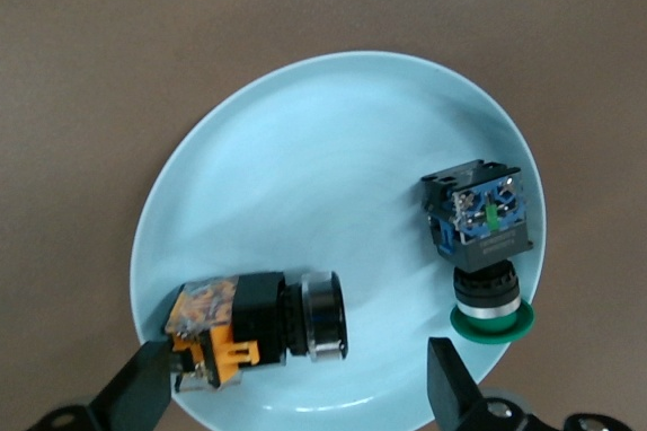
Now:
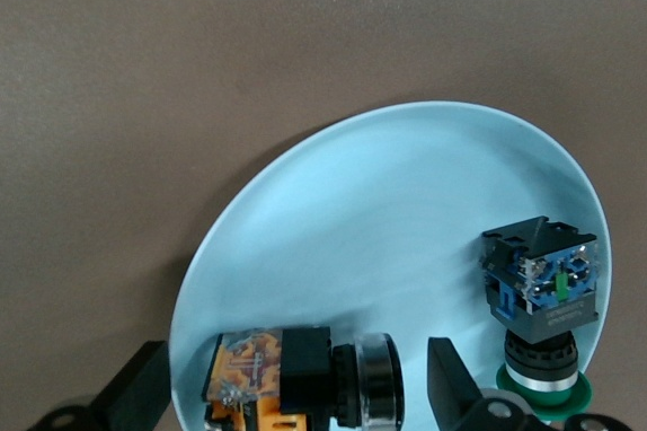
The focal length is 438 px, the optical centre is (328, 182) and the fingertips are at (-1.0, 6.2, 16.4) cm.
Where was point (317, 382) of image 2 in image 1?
[266, 313]
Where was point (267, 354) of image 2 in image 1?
[223, 296]
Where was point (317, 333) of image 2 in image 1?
[270, 275]
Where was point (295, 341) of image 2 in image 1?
[249, 282]
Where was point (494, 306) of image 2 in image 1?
[438, 245]
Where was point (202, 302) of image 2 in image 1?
[161, 252]
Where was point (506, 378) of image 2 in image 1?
[458, 314]
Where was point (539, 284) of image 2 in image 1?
[471, 216]
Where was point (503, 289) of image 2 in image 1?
[442, 227]
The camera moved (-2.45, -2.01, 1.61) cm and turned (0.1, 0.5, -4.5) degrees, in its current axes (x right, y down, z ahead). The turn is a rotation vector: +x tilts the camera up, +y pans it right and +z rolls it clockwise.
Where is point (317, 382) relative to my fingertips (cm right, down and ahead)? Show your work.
Same point in image 1: (266, 313)
Lens distortion: small
With the camera's turn undone = (266, 313) rotated by (-0.1, -0.5, 4.5) degrees = (252, 309)
Parallax in y = 309 - 382 = -73 px
Pixels from centre = 309 - 182 = 127 px
Depth = (focal length * move down - pixels from centre * move ahead) / parallax = (438 * (-2.01) - 127 * 1.61) / (-73) = (-880.38 - 204.47) / (-73) = -1084.85 / (-73) = 14.9 cm
Right of the camera = (x - centre x) * depth / focal length = (317 - 328) * 14.9 / 438 = -0.4 cm
Down from the camera = (y - centre y) * depth / focal length = (382 - 182) * 14.9 / 438 = 6.8 cm
From the fingertips = (right, down, depth) - fingertips = (-0.4, 6.8, 14.9) - (-1.0, 6.2, 16.4) = (0.6, 0.6, -1.5) cm
Is that point where the fingertips would close? yes
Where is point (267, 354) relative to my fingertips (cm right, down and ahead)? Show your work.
Same point in image 1: (223, 296)
Lens distortion: small
With the camera's turn undone = (223, 296) rotated by (-0.1, -0.5, 4.5) degrees = (210, 288)
Parallax in y = 288 - 354 = -66 px
Pixels from centre = 288 - 182 = 106 px
Depth = (focal length * move down - pixels from centre * move ahead) / parallax = (438 * (-2.01) - 106 * 1.61) / (-66) = (-880.38 - 170.66) / (-66) = -1051.04 / (-66) = 15.9 cm
Right of the camera = (x - centre x) * depth / focal length = (267 - 328) * 15.9 / 438 = -2.2 cm
Down from the camera = (y - centre y) * depth / focal length = (354 - 182) * 15.9 / 438 = 6.2 cm
From the fingertips = (right, down, depth) - fingertips = (-2.2, 6.2, 15.9) - (-1.0, 6.2, 16.4) = (-1.2, 0.0, -0.5) cm
Is that point where the fingertips would close? yes
